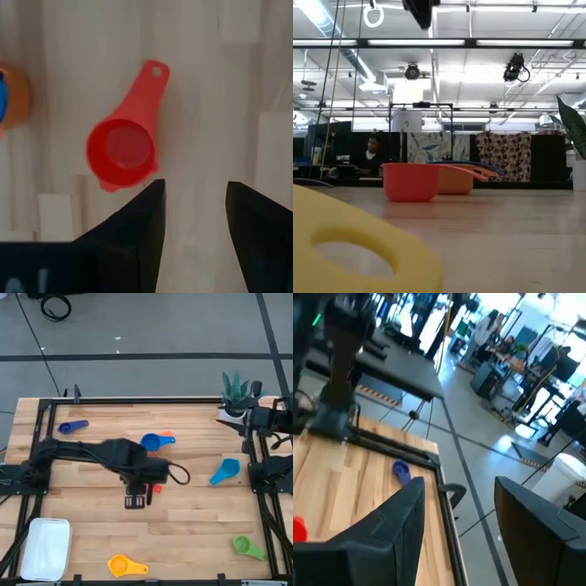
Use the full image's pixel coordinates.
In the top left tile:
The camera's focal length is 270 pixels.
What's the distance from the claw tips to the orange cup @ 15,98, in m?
0.253m
